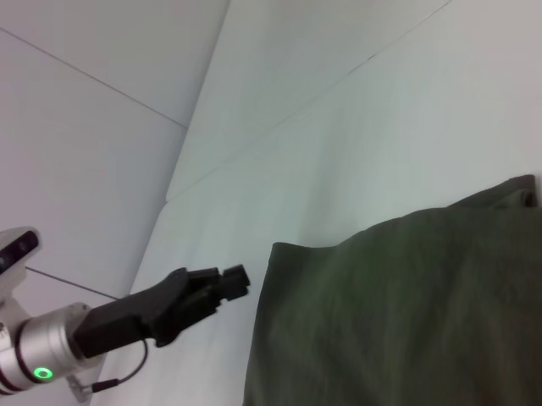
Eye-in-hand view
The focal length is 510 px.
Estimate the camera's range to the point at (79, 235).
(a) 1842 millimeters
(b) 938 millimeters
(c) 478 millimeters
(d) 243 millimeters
b
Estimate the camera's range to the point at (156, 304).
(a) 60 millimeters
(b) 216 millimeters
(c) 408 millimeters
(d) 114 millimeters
c
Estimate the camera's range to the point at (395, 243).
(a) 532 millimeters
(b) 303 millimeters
b
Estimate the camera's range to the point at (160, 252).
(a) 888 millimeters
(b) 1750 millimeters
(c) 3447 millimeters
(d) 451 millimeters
a
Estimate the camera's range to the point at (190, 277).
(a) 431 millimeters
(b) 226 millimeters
a
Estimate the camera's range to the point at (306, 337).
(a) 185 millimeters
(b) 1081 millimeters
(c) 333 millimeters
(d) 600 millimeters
c
